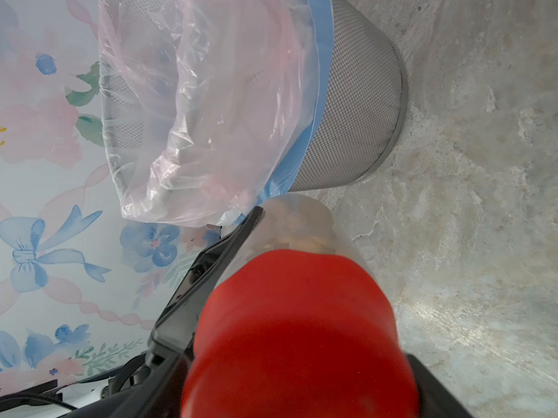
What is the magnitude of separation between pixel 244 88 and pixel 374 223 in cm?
27.6

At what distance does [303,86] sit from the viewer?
20.8 centimetres

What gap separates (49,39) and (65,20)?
0.04 m

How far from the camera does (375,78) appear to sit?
0.29m

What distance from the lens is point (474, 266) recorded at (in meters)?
0.29

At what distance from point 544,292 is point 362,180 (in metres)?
0.23

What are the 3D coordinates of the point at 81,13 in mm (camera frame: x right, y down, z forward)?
(-350, -326, 525)

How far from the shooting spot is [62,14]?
1.674 ft

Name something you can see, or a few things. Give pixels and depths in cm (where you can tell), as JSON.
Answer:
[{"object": "clear jar", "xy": [299, 225]}, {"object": "red lid", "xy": [299, 370]}, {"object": "bag-lined bin", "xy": [355, 107], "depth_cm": 27.8}]

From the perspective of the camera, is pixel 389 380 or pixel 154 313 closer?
pixel 389 380

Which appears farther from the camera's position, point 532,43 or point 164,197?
point 532,43

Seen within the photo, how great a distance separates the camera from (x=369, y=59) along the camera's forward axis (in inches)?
11.28

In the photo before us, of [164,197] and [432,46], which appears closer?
[164,197]

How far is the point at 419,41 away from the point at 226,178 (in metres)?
0.29

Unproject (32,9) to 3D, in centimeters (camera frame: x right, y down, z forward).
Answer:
(-40.2, -30.7, 48.7)

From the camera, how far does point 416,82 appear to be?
33.5 cm

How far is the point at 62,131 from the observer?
54.1 centimetres

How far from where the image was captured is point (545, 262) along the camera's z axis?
24.8 centimetres
